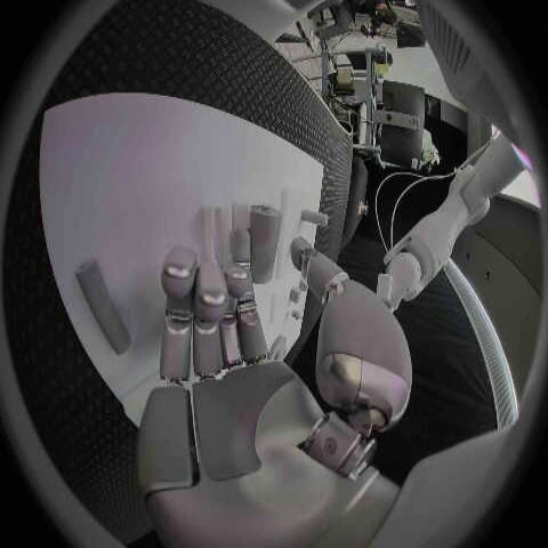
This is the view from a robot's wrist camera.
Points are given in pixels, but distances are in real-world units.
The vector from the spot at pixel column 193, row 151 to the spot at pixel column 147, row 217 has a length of 4.9 centimetres.
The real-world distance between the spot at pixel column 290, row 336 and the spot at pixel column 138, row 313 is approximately 33.5 centimetres.
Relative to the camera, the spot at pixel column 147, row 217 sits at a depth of 7.7 centimetres.
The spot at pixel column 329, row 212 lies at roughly 38.4 centimetres from the camera.
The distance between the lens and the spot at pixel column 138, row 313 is 8.4 centimetres.
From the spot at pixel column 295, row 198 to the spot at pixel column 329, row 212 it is 21.4 centimetres.
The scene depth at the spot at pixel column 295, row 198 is 21.3 centimetres.
